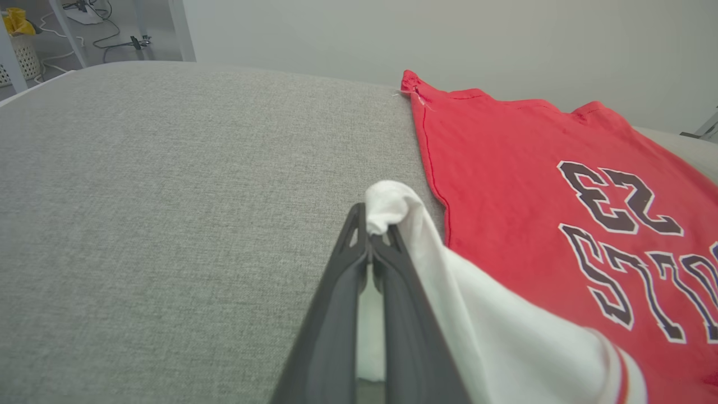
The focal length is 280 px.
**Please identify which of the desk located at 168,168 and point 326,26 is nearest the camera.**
the desk located at 168,168

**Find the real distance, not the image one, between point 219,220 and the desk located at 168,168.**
6.3 cm

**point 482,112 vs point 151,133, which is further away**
point 482,112

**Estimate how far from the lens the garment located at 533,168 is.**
23.9 cm

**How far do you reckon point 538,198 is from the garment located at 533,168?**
4.3 cm

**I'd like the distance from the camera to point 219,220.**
15.9 cm

